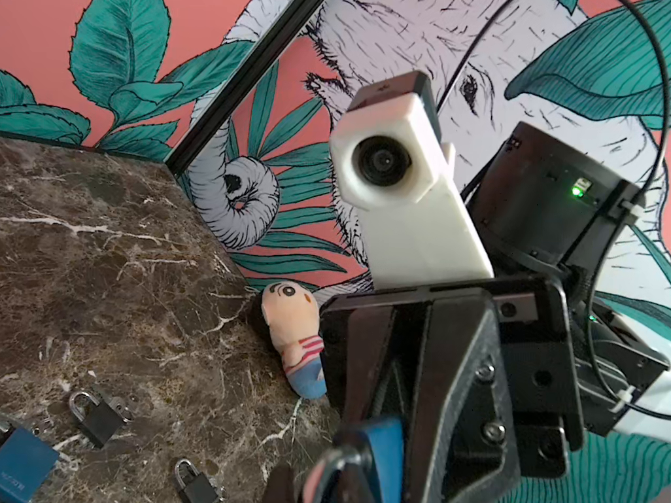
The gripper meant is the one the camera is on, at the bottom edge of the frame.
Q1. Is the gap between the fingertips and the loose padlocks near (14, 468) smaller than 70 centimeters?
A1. Yes

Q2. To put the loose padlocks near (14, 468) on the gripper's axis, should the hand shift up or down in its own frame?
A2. Down

